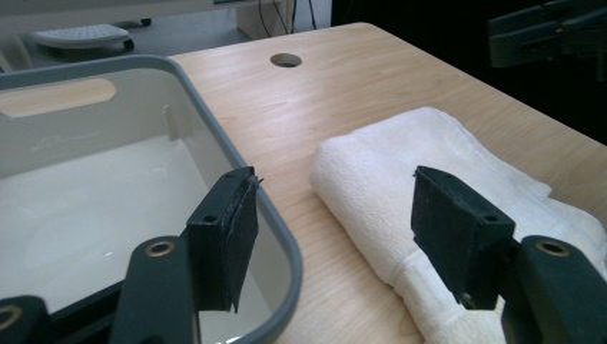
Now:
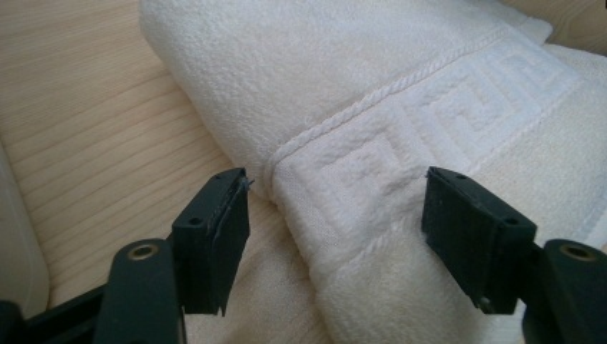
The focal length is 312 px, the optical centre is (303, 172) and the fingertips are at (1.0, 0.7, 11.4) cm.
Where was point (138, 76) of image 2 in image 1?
[295, 198]
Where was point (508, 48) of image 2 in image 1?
[523, 203]
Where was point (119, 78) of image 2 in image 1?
[285, 198]
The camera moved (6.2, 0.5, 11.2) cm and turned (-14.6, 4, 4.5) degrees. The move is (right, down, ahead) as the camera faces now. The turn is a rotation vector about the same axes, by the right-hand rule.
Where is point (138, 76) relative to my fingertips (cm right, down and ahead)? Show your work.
Match in image 1: (295, 198)
Lens distortion: small
Corrected for the turn = (295, 198) rotated by (14.6, -4, -4.5) degrees = (272, 119)
Parallax in x = 272 - 138 = 134 px
Pixels from centre = 272 - 303 = -31 px
Depth = (focal length * move right - pixels from centre * move ahead) / parallax = (312 * 6.2 - (-31) * 11.2) / 134 = (1934.4 - (-347.2)) / 134 = 2281.6 / 134 = 17.0 cm
Right of the camera = (x - centre x) * depth / focal length = (138 - 303) * 17.0 / 312 = -9.0 cm
Down from the camera = (y - centre y) * depth / focal length = (76 - 172) * 17.0 / 312 = -5.2 cm
From the fingertips = (right, down, depth) - fingertips = (-9.0, -5.2, 17.0) - (1.0, 0.7, 11.4) = (-10.0, -5.9, 5.6) cm
If I closed now, would that point be between the fingertips? no
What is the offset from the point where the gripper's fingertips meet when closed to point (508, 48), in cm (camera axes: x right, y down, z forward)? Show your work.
Match in image 1: (523, 203)
Lens distortion: small
Corrected for the turn = (523, 203) rotated by (14.6, -4, -4.5) degrees = (493, 107)
Parallax in y = 107 - 48 = 59 px
Pixels from centre = 107 - 172 = -65 px
Depth = (focal length * move down - pixels from centre * move ahead) / parallax = (312 * 0.5 - (-65) * 11.2) / 59 = (156 - (-728)) / 59 = 884 / 59 = 15.0 cm
Right of the camera = (x - centre x) * depth / focal length = (508 - 303) * 15.0 / 312 = 9.9 cm
Down from the camera = (y - centre y) * depth / focal length = (48 - 172) * 15.0 / 312 = -6.0 cm
From the fingertips = (right, down, depth) - fingertips = (9.9, -6.0, 15.0) - (1.0, 0.7, 11.4) = (8.9, -6.7, 3.6) cm
If I closed now, would that point be between the fingertips? no
